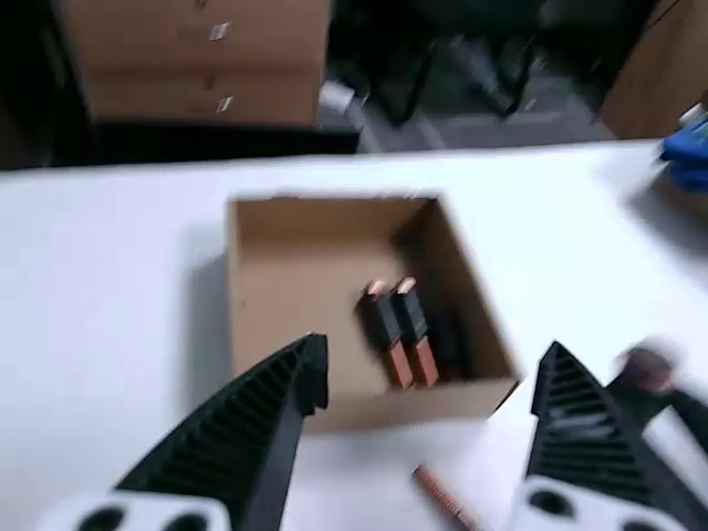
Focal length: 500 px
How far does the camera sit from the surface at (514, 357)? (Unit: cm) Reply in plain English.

It's 26.5 cm away.

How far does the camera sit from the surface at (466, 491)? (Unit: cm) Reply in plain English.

It's 26.7 cm away.

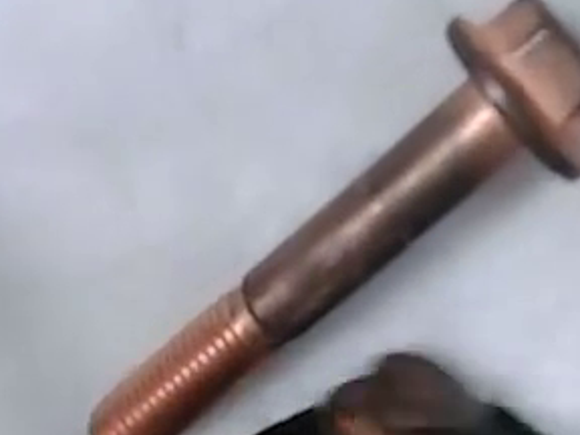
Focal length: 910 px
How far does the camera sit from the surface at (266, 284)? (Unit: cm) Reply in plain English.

It's 10.6 cm away.

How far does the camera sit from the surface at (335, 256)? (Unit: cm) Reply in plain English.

It's 10.2 cm away.

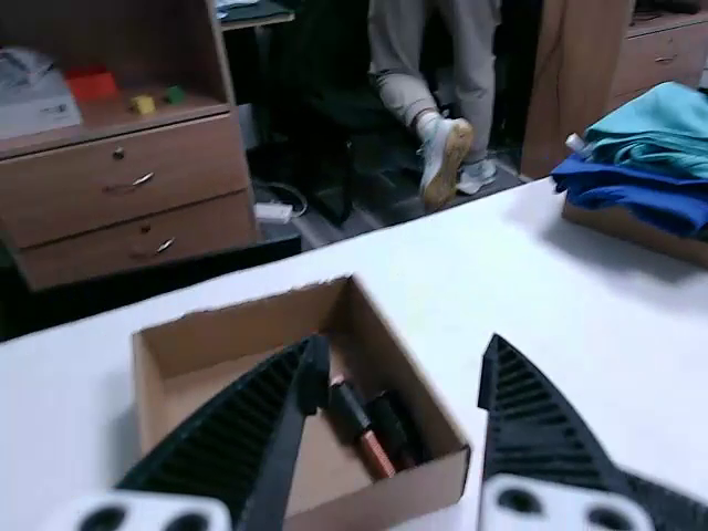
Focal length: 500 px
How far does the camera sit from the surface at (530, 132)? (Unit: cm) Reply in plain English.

It's 157.3 cm away.

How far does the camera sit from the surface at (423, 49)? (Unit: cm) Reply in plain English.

It's 136.8 cm away.

